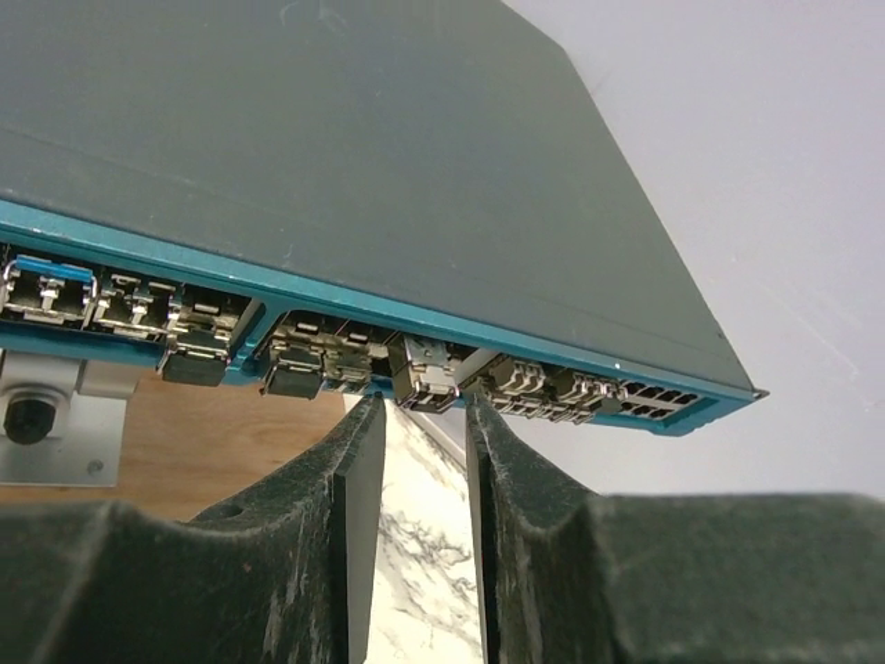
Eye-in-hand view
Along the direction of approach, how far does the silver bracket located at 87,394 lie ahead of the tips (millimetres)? 95 millimetres
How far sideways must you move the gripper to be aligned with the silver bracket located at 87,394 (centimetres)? 20.2 centimetres left
